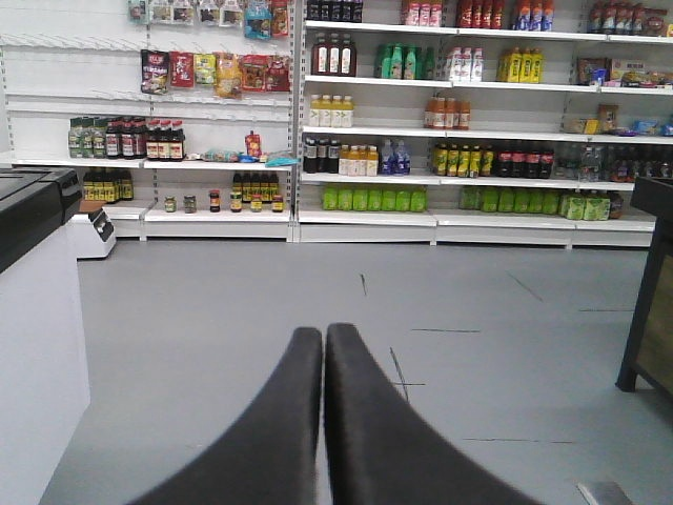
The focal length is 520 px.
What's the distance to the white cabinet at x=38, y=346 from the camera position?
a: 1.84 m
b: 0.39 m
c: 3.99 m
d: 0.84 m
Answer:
d
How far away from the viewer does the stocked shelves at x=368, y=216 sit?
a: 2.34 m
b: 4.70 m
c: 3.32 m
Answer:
c
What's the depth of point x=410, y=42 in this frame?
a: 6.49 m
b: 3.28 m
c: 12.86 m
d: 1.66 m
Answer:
b
